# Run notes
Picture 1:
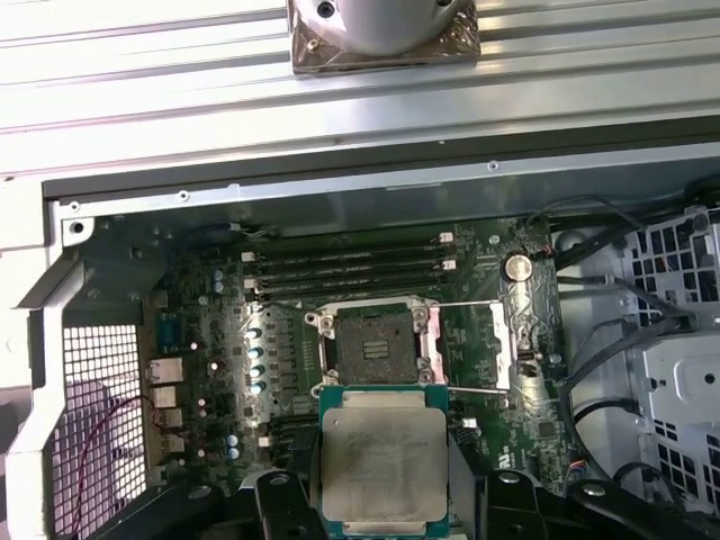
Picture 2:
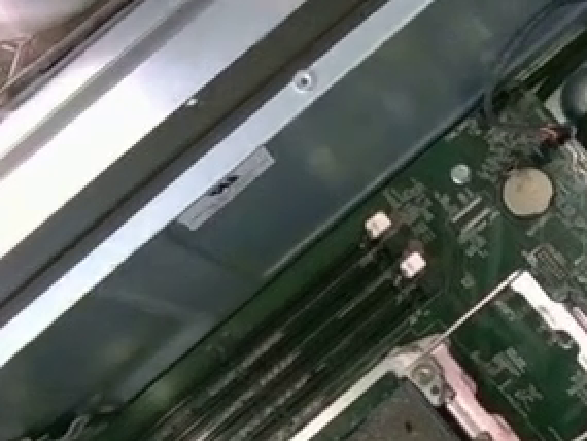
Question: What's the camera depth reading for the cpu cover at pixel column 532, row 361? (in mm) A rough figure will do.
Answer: 309

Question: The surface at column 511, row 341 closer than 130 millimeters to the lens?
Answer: No.

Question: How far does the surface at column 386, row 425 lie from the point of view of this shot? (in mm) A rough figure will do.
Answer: 311

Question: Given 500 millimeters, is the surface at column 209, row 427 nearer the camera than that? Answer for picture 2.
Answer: Yes.

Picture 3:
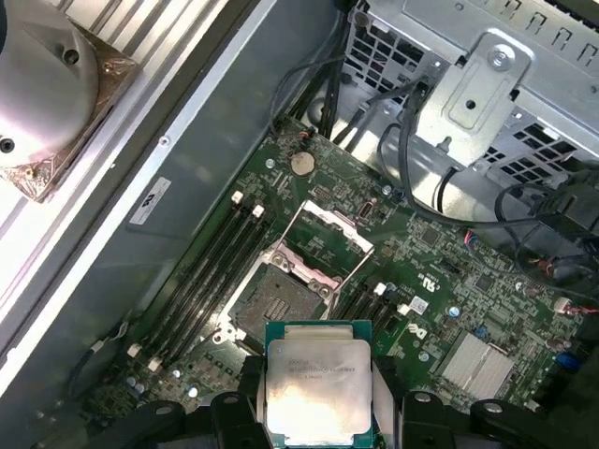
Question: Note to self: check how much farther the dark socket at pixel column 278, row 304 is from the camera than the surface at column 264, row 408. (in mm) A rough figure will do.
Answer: 158

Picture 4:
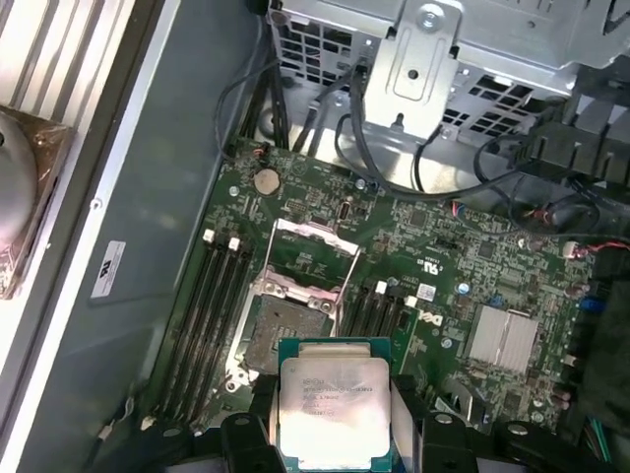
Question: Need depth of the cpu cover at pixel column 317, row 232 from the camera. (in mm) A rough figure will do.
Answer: 309

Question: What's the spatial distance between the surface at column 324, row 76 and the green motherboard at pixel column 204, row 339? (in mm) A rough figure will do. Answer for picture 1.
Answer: 239

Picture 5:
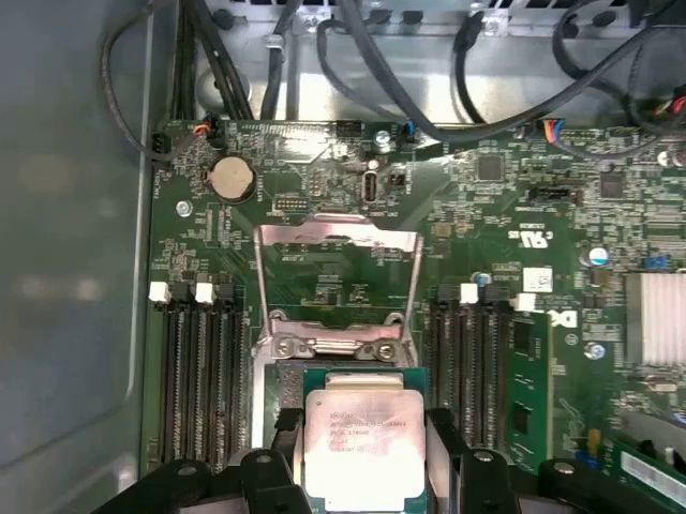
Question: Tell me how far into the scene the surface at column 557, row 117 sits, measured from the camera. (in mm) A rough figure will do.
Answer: 214

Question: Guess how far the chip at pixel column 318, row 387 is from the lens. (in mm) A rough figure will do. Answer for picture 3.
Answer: 153

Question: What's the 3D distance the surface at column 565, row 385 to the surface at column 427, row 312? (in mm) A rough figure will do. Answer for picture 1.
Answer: 112

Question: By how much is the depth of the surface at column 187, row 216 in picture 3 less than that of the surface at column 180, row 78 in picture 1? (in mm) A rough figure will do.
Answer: 111

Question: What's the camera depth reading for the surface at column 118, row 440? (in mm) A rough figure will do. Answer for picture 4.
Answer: 281

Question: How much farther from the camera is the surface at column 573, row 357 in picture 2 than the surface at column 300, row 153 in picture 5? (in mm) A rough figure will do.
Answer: 102

